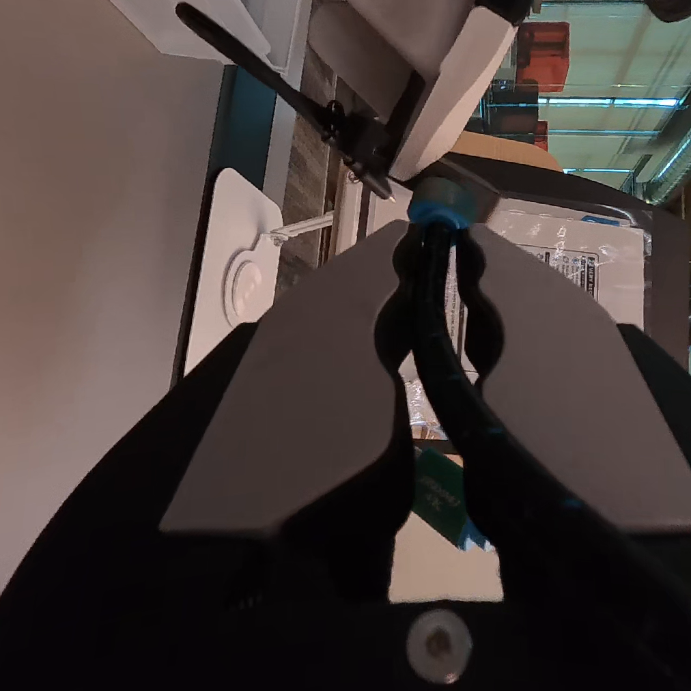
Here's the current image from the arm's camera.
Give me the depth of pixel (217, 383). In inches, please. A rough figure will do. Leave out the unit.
4
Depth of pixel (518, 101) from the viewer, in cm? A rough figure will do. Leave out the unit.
410
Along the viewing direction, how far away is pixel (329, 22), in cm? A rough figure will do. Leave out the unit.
20
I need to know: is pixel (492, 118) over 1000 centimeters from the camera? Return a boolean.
false
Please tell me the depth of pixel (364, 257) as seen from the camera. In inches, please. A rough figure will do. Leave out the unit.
4
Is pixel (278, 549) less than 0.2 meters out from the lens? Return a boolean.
true
